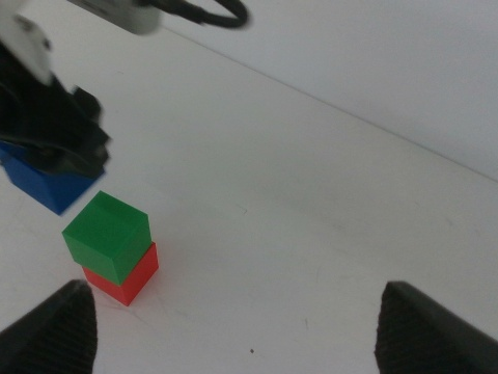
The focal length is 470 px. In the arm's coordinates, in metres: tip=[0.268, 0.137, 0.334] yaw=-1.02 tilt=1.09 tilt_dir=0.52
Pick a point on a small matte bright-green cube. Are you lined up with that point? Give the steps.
Small matte bright-green cube: pixel (107, 233)
Where the gripper would land if lowered vertically: below the image
Offset right in the image ≈ -0.085 m
Offset up in the image ≈ 0.177 m
Image right, in the arm's axes = (cos(yaw), sin(yaw)) = (cos(-1.02), sin(-1.02)) = (0.523, -0.852)
Image up, in the arm's axes = (-sin(yaw), cos(yaw)) = (0.852, 0.523)
Move = offset right × image right + offset up × image up = -0.085 × (0.523, -0.852) + 0.177 × (0.852, 0.523) = (0.106, 0.165) m
Target = tip + move = (0.268, 0.137) + (0.106, 0.165) = (0.374, 0.302) m
Distance to move = √(0.106² + 0.165²) = 0.196 m
Lined up (within 0.02 m)? 0.196 ≥ 0.02, so no
